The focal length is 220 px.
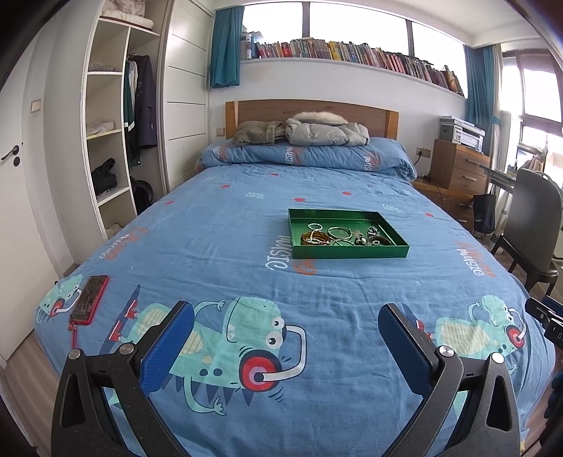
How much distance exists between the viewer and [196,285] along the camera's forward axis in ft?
1.339

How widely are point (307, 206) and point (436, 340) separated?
602 millimetres

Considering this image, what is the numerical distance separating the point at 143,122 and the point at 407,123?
85.65 inches

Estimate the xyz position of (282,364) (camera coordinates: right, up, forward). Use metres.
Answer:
(-0.006, -0.184, 0.280)

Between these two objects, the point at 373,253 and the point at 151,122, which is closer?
the point at 373,253

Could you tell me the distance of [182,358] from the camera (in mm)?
272

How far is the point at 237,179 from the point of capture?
1.103m

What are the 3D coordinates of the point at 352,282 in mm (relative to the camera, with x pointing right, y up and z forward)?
(136, -88, 423)

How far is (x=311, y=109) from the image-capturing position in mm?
1634

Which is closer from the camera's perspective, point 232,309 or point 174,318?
point 174,318

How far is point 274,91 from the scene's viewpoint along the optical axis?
162.1 centimetres

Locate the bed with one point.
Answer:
[229,218]

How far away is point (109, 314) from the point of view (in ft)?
1.052

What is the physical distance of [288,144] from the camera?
55.12 inches

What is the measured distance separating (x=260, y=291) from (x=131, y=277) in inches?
12.78

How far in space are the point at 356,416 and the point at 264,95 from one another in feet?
6.996

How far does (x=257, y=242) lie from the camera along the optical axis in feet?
1.810

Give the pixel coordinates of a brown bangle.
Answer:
(315, 238)

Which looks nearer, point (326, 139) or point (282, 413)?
point (282, 413)

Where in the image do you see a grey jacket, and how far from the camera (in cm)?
(327,132), 133.2 cm
